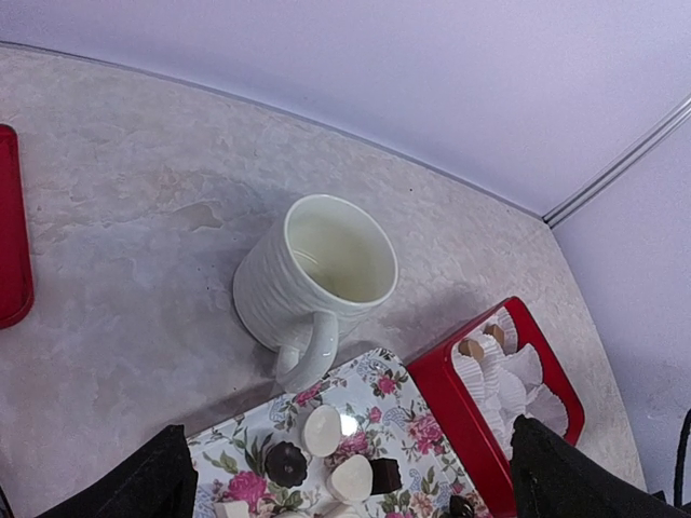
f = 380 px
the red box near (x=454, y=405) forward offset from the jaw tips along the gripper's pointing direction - 143 millimeters
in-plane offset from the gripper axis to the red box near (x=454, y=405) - 87 millimeters right, then 145 millimeters down
